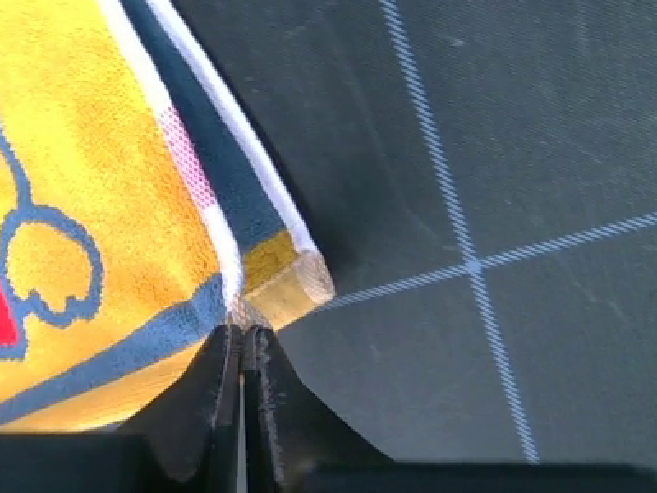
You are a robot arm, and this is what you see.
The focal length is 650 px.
From where the camera is, is the point at (82, 291) the more distant one compared to the point at (651, 64)?
A) No
B) Yes
Answer: B
does the camera sit more than 300 millimeters from the point at (125, 339)
A) Yes
B) No
Answer: B
How long would a straight line from the point at (81, 156) to the point at (519, 147) be?
A) 77 millimeters
B) 125 millimeters
Answer: B
Let me know the depth of the point at (475, 349).
A) 99 millimeters
B) 189 millimeters
Answer: B
Tell me the distance from the camera to the point at (519, 147).
A) 752 millimeters
B) 359 millimeters
C) 171 millimeters
Answer: C
Tell me how far it is between the point at (475, 349) and the point at (577, 339).
A) 56 millimeters
B) 27 millimeters
Answer: B
Give me the range from the camera to the point at (577, 339).
A) 181 millimeters
B) 114 millimeters
C) 455 millimeters
D) 287 millimeters
Answer: A
depth of the point at (81, 156)
A) 347 millimeters
B) 104 millimeters
C) 190 millimeters
D) 633 millimeters
Answer: C
